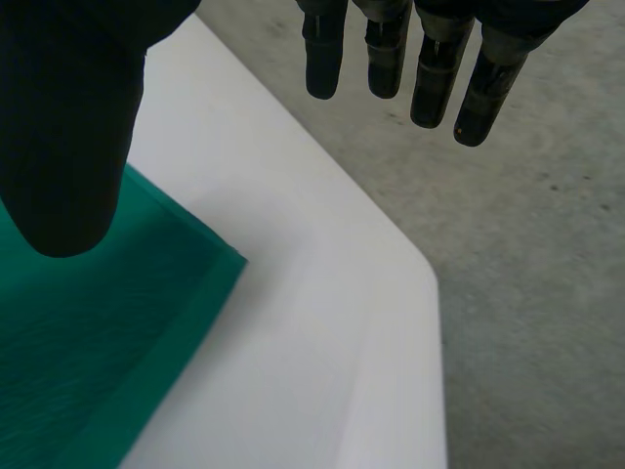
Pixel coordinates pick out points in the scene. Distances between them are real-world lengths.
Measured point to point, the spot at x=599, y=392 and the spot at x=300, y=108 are 71.4 centimetres apart.
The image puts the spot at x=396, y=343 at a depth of 43.5 centimetres.
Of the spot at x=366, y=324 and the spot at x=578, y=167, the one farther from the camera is the spot at x=578, y=167.
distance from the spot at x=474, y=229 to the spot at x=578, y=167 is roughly 16.0 centimetres
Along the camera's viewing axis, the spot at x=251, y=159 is 43.2 centimetres out.
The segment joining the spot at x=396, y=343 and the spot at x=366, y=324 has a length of 4.9 centimetres.
